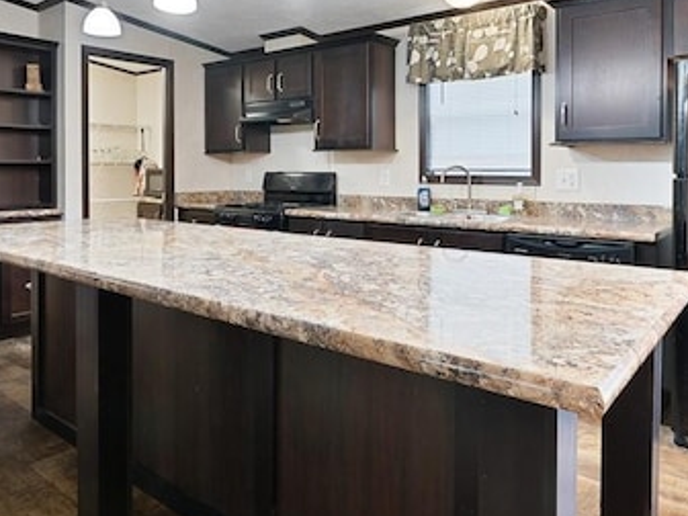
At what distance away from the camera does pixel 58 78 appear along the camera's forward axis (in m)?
4.23

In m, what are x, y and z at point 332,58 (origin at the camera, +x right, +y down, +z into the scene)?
(-0.08, -1.49, 4.10)

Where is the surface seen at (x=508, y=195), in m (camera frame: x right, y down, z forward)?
(1.08, -0.42, 3.74)

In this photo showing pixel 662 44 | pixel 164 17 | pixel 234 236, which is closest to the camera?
pixel 234 236

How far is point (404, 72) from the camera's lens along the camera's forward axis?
13.4ft

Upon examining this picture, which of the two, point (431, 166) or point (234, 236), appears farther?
point (431, 166)

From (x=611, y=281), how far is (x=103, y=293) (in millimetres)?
1366

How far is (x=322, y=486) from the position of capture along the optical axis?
1.60 m

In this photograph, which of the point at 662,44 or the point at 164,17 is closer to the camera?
the point at 662,44

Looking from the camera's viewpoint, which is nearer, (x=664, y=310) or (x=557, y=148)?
(x=664, y=310)

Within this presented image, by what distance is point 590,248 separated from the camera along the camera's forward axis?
278 cm

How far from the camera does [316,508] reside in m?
1.62

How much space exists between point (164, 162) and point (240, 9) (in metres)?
1.59

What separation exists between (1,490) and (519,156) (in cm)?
320

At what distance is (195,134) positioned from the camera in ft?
16.6

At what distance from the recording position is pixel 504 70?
3444 millimetres

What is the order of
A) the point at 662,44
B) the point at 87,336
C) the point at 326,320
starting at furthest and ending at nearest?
the point at 662,44, the point at 87,336, the point at 326,320

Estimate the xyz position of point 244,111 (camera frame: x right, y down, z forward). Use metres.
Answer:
(-0.84, -1.25, 4.72)

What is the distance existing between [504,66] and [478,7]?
0.51 metres

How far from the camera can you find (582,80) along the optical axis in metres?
3.07

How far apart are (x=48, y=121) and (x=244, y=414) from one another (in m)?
3.71

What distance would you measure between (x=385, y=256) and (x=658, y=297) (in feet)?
2.44

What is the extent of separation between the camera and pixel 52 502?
82.9 inches
